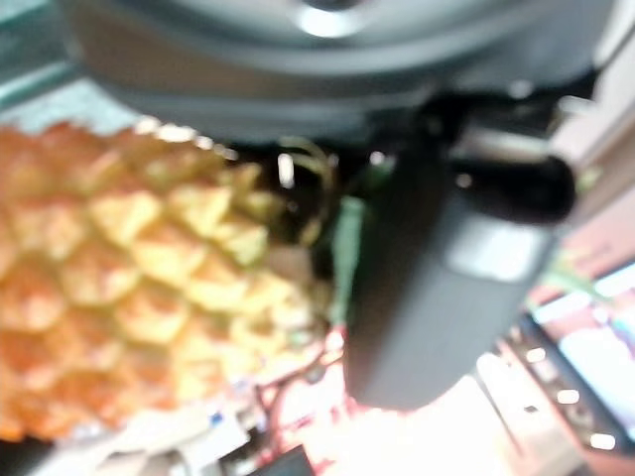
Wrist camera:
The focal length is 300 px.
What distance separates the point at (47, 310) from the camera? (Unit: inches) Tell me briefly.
That's 2.6 inches.

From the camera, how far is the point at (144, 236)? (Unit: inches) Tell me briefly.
Estimated at 2.9 inches.

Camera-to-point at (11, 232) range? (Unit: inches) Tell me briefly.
Approximately 2.7 inches.

